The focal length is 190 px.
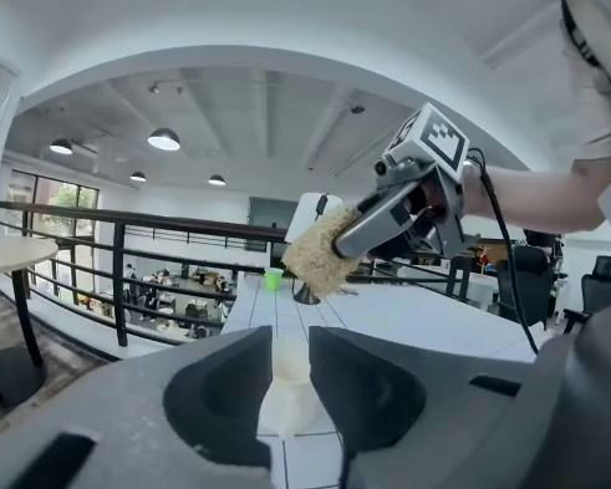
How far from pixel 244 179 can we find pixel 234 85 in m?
3.396

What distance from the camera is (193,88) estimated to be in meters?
2.665

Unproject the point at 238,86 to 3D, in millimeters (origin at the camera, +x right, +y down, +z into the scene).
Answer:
(-1259, -3097, 2828)

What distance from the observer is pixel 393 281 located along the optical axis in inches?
46.35

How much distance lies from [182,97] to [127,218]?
3.878 meters

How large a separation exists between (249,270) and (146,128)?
227.44 inches

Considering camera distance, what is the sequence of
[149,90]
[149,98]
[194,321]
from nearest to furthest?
[194,321] < [149,90] < [149,98]

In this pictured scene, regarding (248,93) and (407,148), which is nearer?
(407,148)

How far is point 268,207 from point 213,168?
2.329 metres

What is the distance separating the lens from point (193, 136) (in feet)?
14.499

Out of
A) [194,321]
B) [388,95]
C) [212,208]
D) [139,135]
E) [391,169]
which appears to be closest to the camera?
[391,169]

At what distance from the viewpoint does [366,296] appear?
0.797 meters

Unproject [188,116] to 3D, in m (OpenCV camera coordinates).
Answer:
(-2.822, -3.152, 3.504)

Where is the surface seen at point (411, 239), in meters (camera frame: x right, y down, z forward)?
(0.126, -0.005, 0.210)

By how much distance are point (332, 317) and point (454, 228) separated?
1.468 ft

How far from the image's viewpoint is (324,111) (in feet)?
11.696

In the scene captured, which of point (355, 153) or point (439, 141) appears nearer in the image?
point (439, 141)

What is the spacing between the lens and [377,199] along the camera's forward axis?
228 mm

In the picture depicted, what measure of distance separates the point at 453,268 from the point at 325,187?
5.679 meters

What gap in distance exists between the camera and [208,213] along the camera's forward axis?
5.985 m

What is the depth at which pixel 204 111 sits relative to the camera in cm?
340.3

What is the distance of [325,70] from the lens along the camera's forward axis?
103.0cm

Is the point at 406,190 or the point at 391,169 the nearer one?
the point at 406,190
